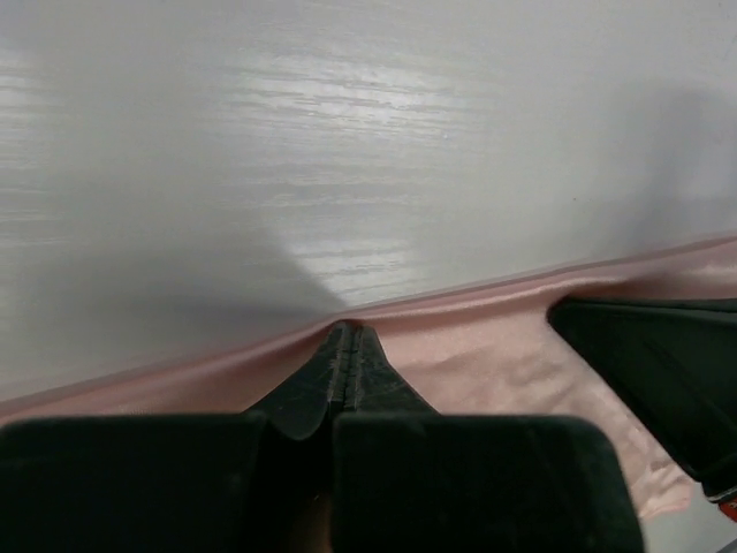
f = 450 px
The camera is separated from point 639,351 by 176 mm.
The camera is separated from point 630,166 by 187 mm.
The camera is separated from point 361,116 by 124 mm.
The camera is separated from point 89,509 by 30 mm.
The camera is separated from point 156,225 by 110 mm.
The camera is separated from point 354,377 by 96 mm.
